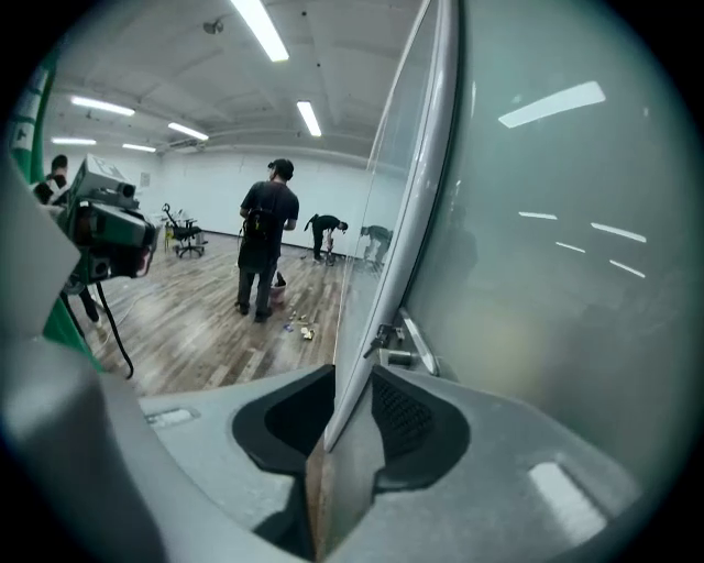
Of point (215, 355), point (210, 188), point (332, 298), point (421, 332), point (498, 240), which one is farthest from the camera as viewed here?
point (210, 188)

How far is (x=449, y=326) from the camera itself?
0.180 metres

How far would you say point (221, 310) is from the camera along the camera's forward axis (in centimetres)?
163.5

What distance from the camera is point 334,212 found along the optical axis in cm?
427.2

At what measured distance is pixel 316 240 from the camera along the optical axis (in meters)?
4.068

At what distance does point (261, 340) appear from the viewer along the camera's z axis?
1446mm

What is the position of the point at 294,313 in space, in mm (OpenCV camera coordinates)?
(-738, 383, 1944)

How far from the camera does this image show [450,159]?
0.217 metres

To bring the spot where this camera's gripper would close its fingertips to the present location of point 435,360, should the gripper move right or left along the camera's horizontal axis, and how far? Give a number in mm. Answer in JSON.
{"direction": "right", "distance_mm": 109}

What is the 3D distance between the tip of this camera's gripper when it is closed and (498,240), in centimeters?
17.1

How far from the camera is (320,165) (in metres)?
3.859

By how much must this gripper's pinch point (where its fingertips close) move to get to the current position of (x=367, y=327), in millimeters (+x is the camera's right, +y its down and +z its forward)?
(39, 56, 291)

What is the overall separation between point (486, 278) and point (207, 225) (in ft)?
19.778

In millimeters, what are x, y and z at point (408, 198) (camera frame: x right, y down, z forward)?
(101, -157, 283)

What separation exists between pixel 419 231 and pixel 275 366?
1.472 m

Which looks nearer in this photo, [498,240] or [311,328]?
[498,240]

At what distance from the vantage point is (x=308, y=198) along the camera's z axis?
411.6 cm

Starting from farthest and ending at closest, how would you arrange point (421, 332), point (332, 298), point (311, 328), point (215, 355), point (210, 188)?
point (210, 188) > point (332, 298) > point (311, 328) > point (215, 355) > point (421, 332)

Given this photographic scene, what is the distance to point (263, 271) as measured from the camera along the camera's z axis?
1.586 m

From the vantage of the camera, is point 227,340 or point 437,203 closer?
point 437,203

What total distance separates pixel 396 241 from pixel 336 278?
9.764ft

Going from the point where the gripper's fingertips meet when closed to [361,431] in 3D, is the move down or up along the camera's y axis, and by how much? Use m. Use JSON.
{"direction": "down", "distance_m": 0.371}

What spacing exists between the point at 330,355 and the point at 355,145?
4586 mm

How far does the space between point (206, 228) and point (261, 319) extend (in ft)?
14.701

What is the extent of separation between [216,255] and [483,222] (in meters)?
4.205

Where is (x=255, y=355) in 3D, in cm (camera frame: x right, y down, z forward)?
(-87.1, 64.4, 127.1)

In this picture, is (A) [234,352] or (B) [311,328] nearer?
(A) [234,352]
